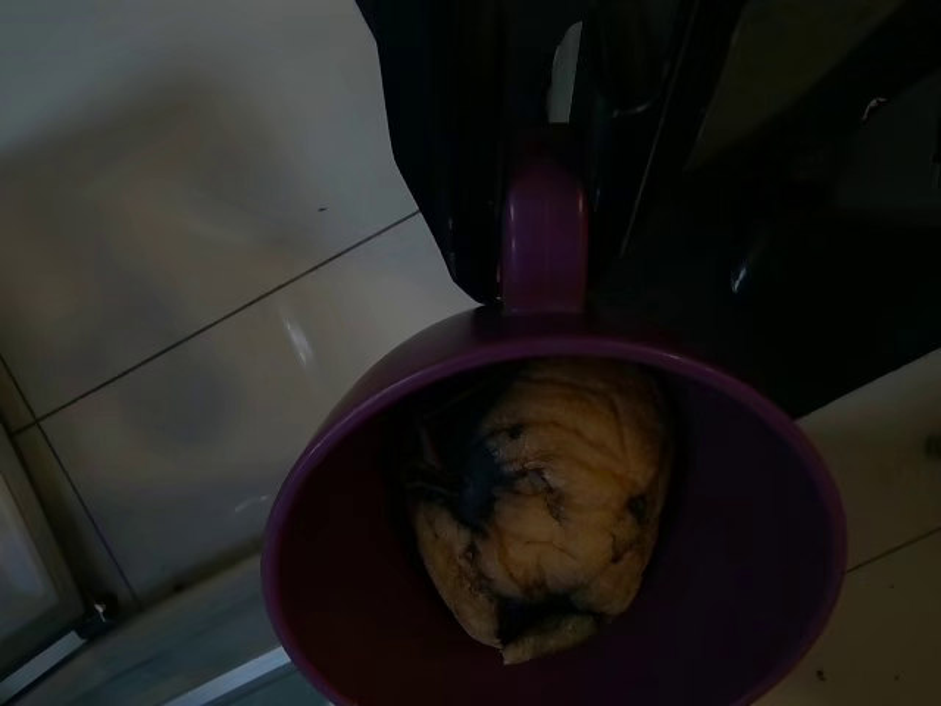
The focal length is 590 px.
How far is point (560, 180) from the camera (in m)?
0.08
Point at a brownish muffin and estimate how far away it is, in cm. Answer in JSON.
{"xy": [537, 484], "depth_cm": 11.2}
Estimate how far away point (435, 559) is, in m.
0.13
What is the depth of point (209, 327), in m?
0.64
